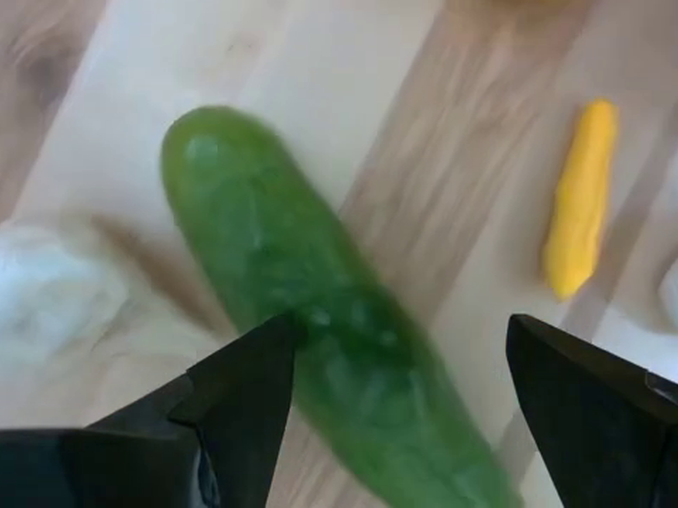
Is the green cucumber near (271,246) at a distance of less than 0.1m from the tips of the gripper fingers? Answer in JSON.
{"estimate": true}
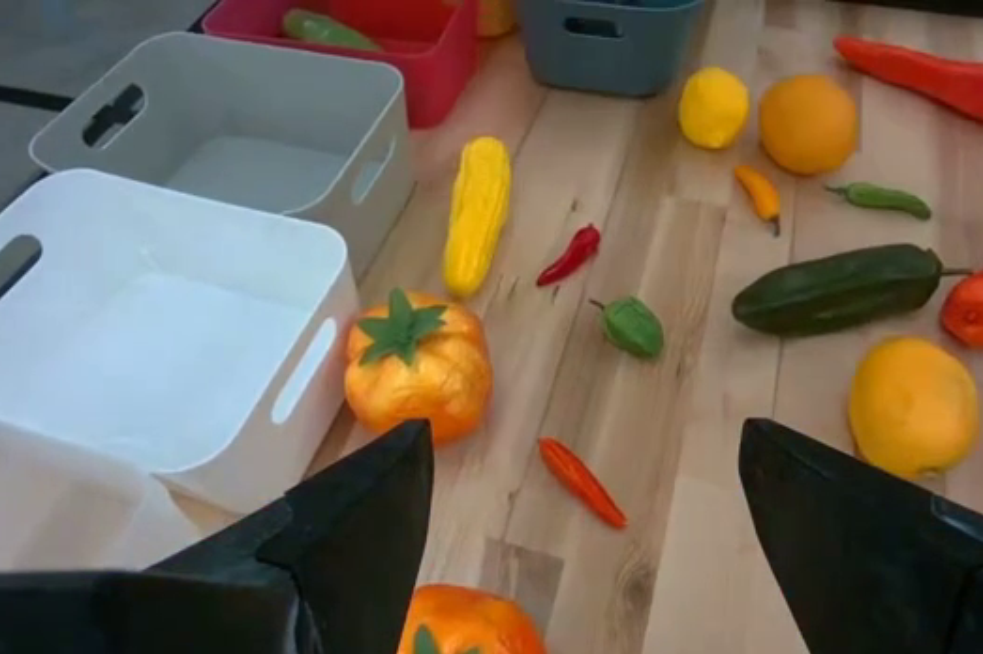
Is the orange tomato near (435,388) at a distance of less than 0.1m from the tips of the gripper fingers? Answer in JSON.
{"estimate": false}
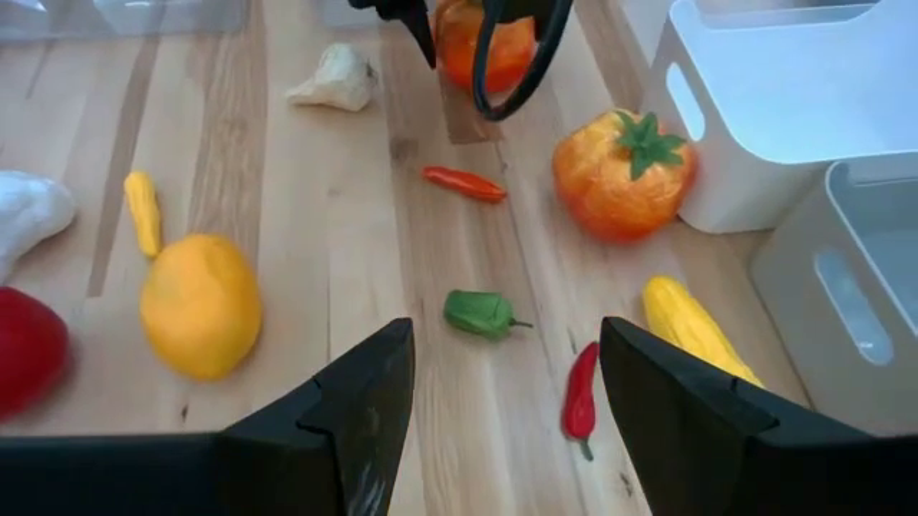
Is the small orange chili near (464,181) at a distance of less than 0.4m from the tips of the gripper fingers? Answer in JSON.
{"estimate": true}
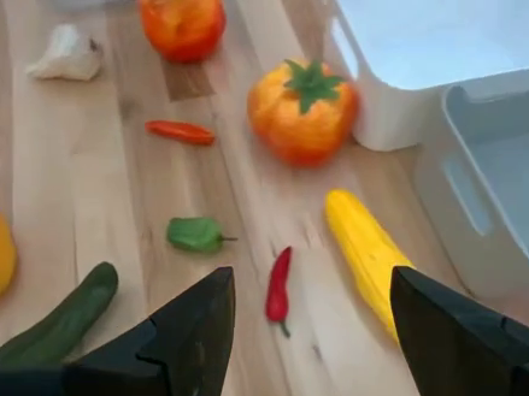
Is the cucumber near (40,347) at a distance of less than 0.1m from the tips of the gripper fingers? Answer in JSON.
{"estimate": false}
